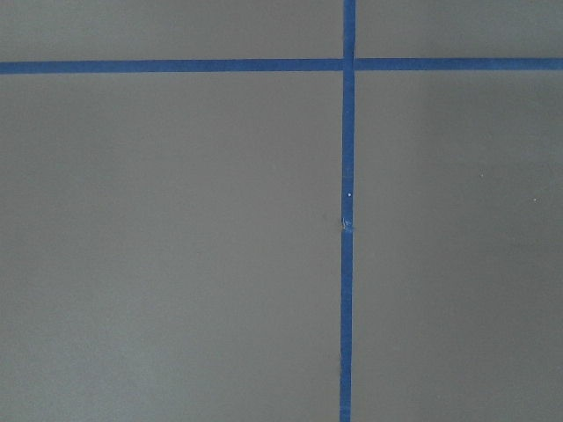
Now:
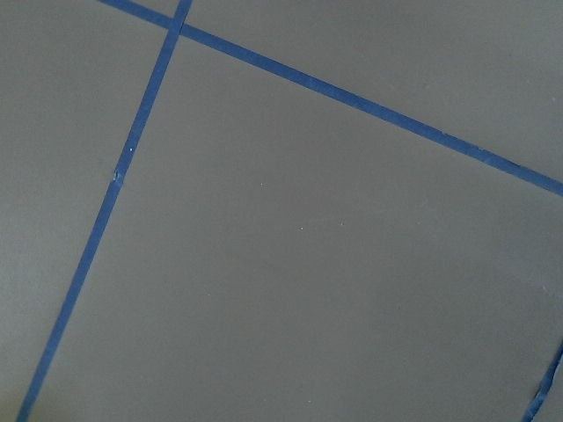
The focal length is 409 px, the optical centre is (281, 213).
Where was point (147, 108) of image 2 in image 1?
[350, 151]
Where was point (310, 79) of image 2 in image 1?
[491, 61]
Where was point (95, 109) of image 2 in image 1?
[302, 172]
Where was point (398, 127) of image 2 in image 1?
out of view
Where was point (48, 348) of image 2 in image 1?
[340, 407]
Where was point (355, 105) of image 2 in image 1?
[541, 67]
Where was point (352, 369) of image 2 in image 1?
out of view
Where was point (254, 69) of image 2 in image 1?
[436, 73]
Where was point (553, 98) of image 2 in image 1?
out of view
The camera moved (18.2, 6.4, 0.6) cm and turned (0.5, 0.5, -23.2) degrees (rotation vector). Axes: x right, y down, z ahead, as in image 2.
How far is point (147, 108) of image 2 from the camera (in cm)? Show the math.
Same point in image 1: (350, 151)
Lens distortion: small
Without the rotation = (350, 151) rotated by (-0.5, -0.5, 23.2) degrees = (364, 186)
Disparity in x = 364 - 147 = 217 px
Pixels from centre = 364 - 281 = 83 px
Depth = (focal length * move right - pixels from centre * move ahead) / disparity = (409 * 18.2 - 83 * 0.6) / 217 = (7443.8 - 49.8) / 217 = 7394 / 217 = 34.1 cm
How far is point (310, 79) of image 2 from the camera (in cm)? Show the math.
Same point in image 1: (491, 61)
Lens distortion: small
Without the rotation = (491, 61) rotated by (-0.5, -0.5, 23.2) degrees = (528, 159)
Disparity in x = 528 - 310 = 218 px
Pixels from centre = 528 - 281 = 247 px
Depth = (focal length * move right - pixels from centre * move ahead) / disparity = (409 * 18.2 - 247 * 0.6) / 218 = (7443.8 - 148.2) / 218 = 7295.6 / 218 = 33.5 cm
